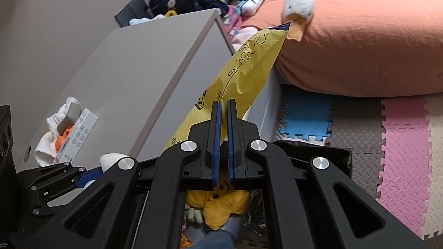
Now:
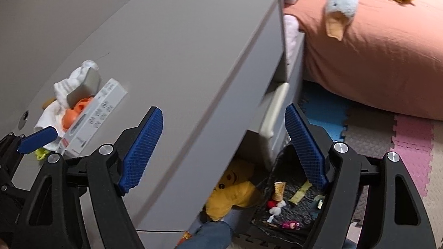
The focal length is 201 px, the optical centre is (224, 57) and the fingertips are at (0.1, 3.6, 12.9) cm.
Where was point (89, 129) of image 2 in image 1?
[73, 148]
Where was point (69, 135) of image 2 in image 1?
[59, 155]
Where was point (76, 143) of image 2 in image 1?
[65, 159]
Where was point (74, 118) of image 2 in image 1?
[62, 142]
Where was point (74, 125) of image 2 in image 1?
[62, 147]
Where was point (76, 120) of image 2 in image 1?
[64, 143]
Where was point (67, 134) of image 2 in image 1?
[58, 154]
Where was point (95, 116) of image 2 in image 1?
[76, 137]
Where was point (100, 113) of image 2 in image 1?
[80, 135]
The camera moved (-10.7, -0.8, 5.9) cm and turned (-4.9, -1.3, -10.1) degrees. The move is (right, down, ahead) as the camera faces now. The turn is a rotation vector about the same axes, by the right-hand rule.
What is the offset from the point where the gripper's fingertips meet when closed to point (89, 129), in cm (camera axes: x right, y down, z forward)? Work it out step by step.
In image 1: (73, 148)
Lens distortion: too large to triangulate
Depth ≈ 23.2 cm
Right of the camera ≈ -19.9 cm
Down from the camera ≈ 10.7 cm
Offset = (right, down, depth) − fingertips = (-19.9, 10.7, 23.2) − (0.1, 3.6, 12.9) = (-20.0, 7.1, 10.3) cm
Between the fingers? no
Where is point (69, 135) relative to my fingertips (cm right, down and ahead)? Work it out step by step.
In image 1: (59, 155)
Lens distortion: too large to triangulate
Depth ≈ 21.3 cm
Right of the camera ≈ -23.0 cm
Down from the camera ≈ 11.6 cm
Offset = (right, down, depth) − fingertips = (-23.0, 11.6, 21.3) − (0.1, 3.6, 12.9) = (-23.1, 8.0, 8.4) cm
Between the fingers? no
